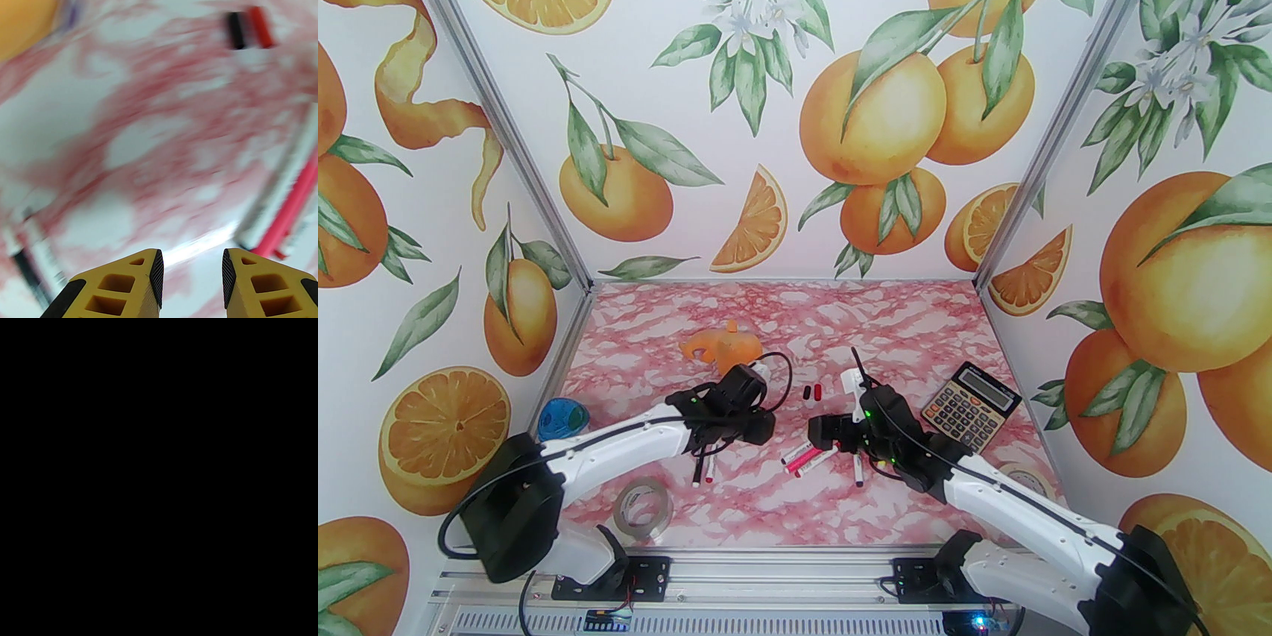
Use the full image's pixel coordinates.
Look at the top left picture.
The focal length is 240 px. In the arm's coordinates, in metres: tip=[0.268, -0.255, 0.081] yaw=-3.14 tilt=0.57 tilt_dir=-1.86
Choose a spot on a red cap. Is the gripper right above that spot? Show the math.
Red cap: pixel (261, 26)
Spot straight below the gripper: (159, 211)
Offset right in the picture ~ 0.080 m
Offset up in the picture ~ 0.147 m
Picture right, in the arm's axes = (cos(yaw), sin(yaw)) = (cos(-3.14), sin(-3.14)) = (-1.000, -0.002)
Picture up, in the arm's axes = (-sin(yaw), cos(yaw)) = (0.002, -1.000)
Move = offset right * picture right + offset up * picture up = 0.080 * (-1.000, -0.002) + 0.147 * (0.002, -1.000) = (-0.080, -0.147) m
Goal = tip + move = (0.268, -0.255) + (-0.080, -0.147) = (0.188, -0.402) m
Distance to move = sqrt((-0.080)**2 + (-0.147)**2) = 0.167 m
Lined up (within 0.02 m)? 0.167 >= 0.02, so no
